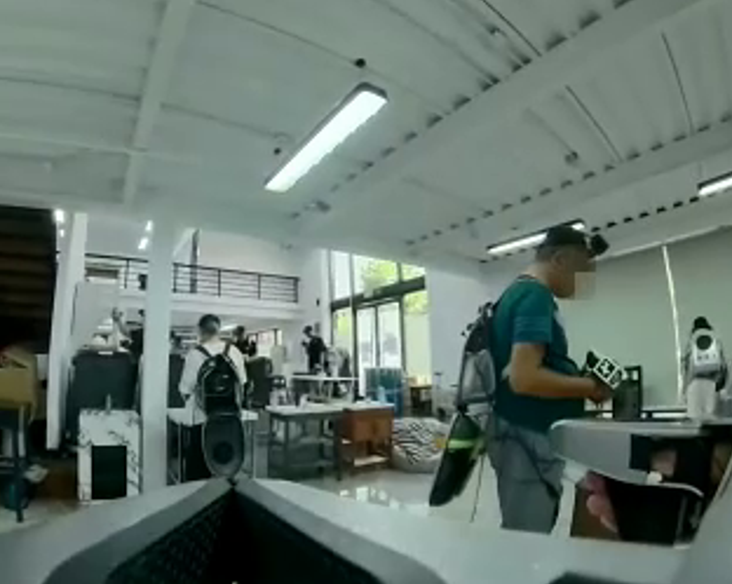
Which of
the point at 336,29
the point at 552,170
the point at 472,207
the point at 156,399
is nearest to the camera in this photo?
the point at 336,29

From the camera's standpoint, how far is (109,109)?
1701 mm

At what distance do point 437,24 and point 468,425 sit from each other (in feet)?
6.019

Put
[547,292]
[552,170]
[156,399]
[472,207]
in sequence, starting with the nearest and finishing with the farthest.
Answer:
1. [547,292]
2. [156,399]
3. [552,170]
4. [472,207]

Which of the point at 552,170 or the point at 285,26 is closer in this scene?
the point at 285,26

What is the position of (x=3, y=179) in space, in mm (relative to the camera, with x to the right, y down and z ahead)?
(-2805, -1006, 1795)

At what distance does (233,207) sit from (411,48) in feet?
7.496

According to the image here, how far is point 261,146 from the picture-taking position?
2485 mm

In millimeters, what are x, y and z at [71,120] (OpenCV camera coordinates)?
(-1841, -1211, 1668)

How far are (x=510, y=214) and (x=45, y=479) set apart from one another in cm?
526.9

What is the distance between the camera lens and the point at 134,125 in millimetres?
1922

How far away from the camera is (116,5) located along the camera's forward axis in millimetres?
1086

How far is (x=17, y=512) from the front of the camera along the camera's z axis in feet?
4.454

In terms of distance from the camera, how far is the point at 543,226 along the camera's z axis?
14.960ft

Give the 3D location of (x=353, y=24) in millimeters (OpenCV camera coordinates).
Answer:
(19, -1317, 1569)

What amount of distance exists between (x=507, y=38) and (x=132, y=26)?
6.277 feet

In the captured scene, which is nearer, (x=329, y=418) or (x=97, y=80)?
(x=97, y=80)

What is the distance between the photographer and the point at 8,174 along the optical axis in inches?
71.41

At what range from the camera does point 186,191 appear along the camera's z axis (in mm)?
2915

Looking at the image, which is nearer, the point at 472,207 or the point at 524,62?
the point at 524,62

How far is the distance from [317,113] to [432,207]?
79.07 inches

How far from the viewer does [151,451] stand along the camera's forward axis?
2.394 meters

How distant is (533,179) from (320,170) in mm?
2025
